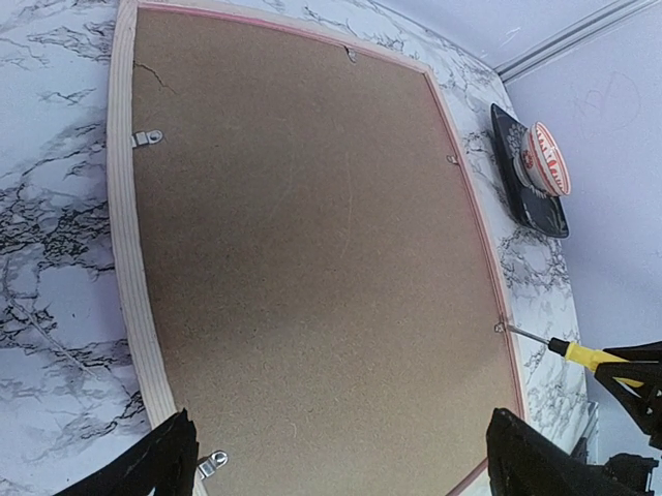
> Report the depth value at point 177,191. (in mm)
172 millimeters.
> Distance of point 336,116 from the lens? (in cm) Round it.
26 centimeters.
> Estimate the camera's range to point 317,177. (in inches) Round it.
9 inches.
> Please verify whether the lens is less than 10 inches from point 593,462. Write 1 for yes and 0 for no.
0
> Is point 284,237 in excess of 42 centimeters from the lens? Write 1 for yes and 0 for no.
0
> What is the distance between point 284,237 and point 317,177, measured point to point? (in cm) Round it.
5 centimeters.
